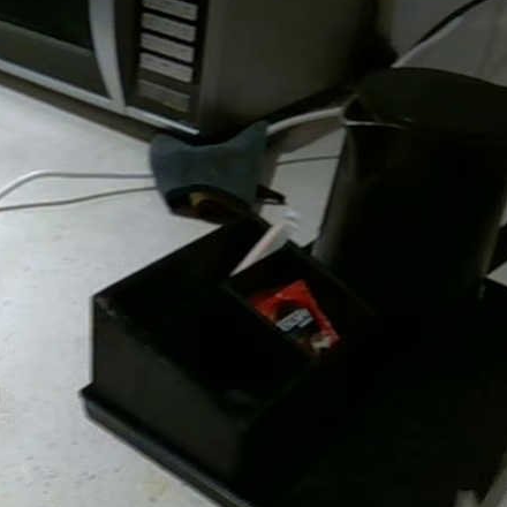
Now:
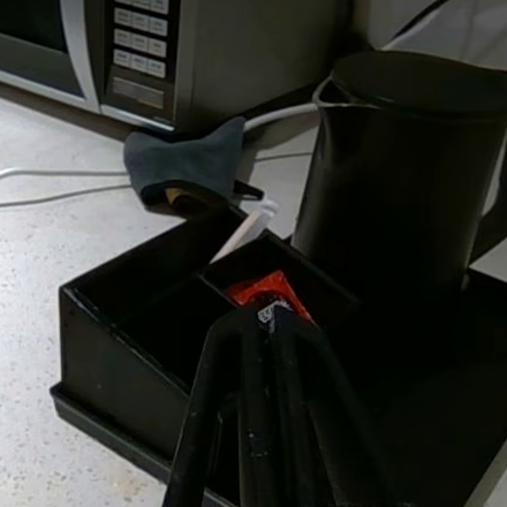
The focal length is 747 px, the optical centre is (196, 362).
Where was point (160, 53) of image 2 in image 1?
[187, 58]
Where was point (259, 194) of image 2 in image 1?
[281, 198]
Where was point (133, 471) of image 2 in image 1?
[157, 473]
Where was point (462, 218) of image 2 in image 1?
[481, 231]
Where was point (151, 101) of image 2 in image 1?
[176, 105]
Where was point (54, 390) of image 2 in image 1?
[83, 392]
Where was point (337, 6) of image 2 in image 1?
[361, 10]
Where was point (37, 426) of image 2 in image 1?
[66, 427]
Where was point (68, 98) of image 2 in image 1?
[94, 99]
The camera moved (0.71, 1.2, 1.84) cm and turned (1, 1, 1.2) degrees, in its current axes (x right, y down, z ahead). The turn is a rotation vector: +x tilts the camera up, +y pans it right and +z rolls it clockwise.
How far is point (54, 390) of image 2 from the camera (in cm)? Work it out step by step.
Same point in image 1: (83, 392)
Lens distortion: small
Corrected for the turn = (83, 392) rotated by (-1, -1, -1.2) degrees = (70, 408)
Shift in y = 408 - 390 = 18 px
Pixels from centre = 408 - 362 = 46 px
Depth = (focal length * move down - pixels from centre * move ahead) / shift = (747 * 1.2 - 46 * 1.84) / 18 = (896.4 - 84.64) / 18 = 811.76 / 18 = 45.1 cm
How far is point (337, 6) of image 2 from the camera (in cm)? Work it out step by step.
Same point in image 1: (361, 10)
Lens distortion: small
Corrected for the turn = (361, 10) rotated by (-1, -1, -1.2) degrees = (339, 24)
Shift in y = 24 - 6 = 18 px
Pixels from centre = 24 - 362 = -338 px
Depth = (focal length * move down - pixels from centre * move ahead) / shift = (747 * 1.2 - (-338) * 1.84) / 18 = (896.4 - (-621.92)) / 18 = 1518.32 / 18 = 84.4 cm
